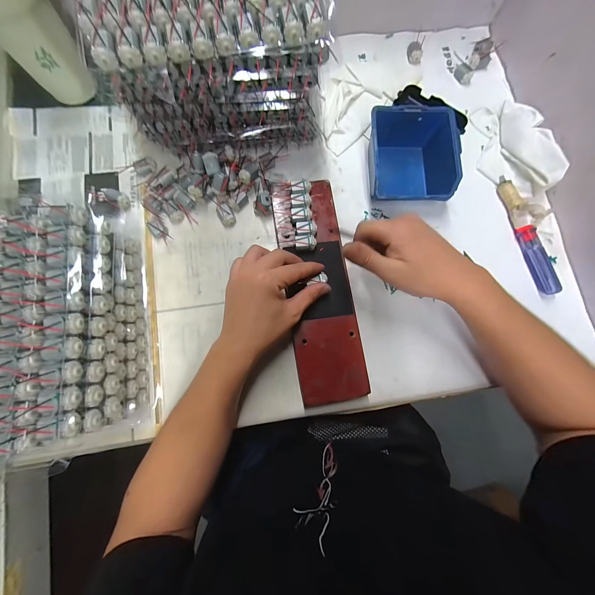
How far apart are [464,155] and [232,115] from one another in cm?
35.3

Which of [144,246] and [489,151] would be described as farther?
[489,151]

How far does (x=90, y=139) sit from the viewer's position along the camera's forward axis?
0.388 metres

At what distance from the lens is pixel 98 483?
408 mm

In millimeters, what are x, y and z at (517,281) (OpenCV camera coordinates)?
(330, -23, 391)

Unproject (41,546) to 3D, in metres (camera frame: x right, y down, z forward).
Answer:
(-0.335, 0.327, 0.342)

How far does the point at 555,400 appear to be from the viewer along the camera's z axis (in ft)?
0.865

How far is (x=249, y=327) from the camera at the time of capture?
0.861 ft

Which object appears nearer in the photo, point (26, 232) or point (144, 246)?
point (26, 232)

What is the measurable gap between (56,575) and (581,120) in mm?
926

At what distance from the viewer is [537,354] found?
26.1cm

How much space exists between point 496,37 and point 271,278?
0.575m

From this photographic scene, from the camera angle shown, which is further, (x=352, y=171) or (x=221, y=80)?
(x=352, y=171)

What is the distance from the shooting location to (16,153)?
374 millimetres

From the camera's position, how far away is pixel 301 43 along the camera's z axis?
259 millimetres

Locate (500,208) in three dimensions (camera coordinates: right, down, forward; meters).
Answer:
(0.305, -0.134, 0.392)

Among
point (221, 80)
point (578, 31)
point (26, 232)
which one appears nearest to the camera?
point (26, 232)

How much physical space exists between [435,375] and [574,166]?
348mm

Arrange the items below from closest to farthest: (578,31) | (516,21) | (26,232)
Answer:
(26,232) < (578,31) < (516,21)

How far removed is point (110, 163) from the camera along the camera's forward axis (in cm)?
38.3

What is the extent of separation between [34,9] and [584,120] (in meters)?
0.683

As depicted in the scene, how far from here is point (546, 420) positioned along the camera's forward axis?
281mm

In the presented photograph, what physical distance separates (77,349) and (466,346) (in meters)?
0.446
